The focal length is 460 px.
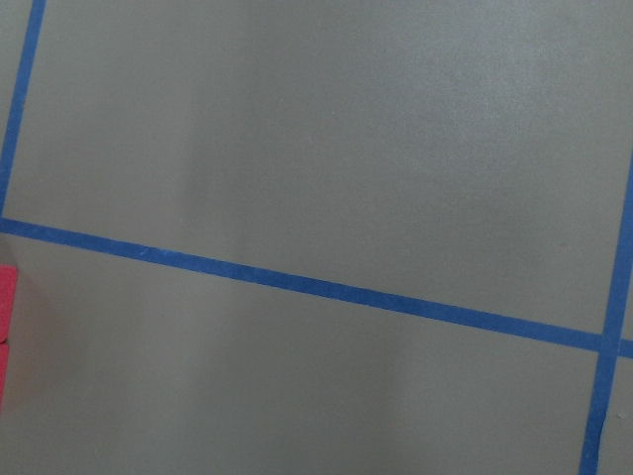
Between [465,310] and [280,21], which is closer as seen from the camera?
[465,310]

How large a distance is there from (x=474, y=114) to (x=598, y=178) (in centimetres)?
8.1

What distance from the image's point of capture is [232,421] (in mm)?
284

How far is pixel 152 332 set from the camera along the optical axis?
0.960 feet

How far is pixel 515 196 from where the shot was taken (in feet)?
0.894

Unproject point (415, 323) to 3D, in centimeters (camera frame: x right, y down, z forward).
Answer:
(6.0, 5.3, 27.5)

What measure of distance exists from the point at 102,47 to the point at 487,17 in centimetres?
25.2

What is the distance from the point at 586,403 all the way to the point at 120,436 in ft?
0.930

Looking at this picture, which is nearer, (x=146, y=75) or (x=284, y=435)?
(x=284, y=435)

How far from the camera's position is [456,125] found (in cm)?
27.9

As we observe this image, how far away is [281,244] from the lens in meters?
0.287

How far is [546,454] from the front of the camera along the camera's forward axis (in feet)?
0.858

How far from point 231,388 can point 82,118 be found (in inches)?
8.05

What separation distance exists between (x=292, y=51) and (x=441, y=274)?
0.555ft

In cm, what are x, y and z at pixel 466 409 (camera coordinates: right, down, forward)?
(8.8, 10.2, 26.8)

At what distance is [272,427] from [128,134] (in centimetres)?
21.1

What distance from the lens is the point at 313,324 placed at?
282 millimetres

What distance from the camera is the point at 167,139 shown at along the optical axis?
29.9 cm

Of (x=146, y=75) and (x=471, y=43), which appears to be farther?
(x=146, y=75)

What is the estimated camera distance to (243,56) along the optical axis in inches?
11.68

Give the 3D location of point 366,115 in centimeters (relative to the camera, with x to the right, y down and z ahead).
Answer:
(3.1, -7.5, 28.6)
